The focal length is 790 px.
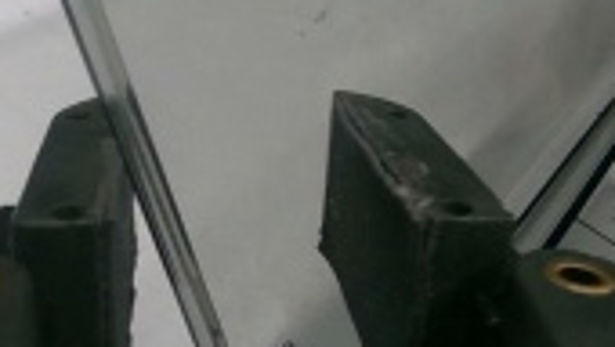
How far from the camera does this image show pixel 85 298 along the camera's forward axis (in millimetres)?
72

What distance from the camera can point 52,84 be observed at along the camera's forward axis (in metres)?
0.207

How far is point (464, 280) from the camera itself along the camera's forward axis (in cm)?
7.6

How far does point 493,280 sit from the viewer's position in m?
0.077

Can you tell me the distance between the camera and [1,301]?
64 millimetres

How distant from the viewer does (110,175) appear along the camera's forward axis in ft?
0.272

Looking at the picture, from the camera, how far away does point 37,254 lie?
0.071 m

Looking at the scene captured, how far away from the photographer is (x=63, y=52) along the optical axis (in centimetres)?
21.7

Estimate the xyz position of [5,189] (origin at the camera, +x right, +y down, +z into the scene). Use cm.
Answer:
(-7.1, 0.4, 17.7)

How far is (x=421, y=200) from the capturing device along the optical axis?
0.079 metres
